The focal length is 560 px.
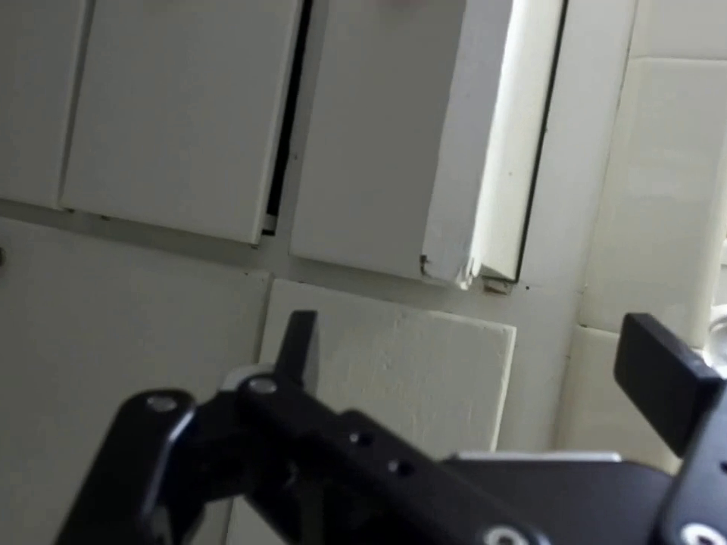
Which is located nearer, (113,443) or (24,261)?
(113,443)

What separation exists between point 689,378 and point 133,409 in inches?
4.71

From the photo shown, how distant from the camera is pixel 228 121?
436mm

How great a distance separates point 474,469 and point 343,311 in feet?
0.982

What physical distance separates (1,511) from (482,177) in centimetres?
55.1

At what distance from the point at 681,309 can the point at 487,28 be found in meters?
0.215

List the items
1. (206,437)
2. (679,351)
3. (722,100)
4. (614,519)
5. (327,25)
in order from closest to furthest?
(614,519) < (206,437) < (679,351) < (722,100) < (327,25)

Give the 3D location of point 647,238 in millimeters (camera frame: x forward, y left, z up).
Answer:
(340, -174, 21)

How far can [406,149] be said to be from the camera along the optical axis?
389 mm

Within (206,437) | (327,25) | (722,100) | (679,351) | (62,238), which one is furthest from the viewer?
(62,238)

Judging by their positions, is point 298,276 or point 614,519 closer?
point 614,519

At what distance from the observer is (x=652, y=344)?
0.141 meters

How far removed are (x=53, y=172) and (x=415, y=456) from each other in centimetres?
52.3

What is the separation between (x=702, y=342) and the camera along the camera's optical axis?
33.3 cm

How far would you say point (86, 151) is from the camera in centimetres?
49.2

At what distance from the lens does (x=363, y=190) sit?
400 millimetres

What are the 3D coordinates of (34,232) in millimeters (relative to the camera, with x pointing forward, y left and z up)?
(511, 301, 37)

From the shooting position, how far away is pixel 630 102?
34.9 centimetres

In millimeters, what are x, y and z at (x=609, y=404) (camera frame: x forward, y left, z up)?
(349, -155, -83)

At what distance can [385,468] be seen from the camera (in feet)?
0.280

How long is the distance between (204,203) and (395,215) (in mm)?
159

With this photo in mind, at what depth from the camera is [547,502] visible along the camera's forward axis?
0.087 meters
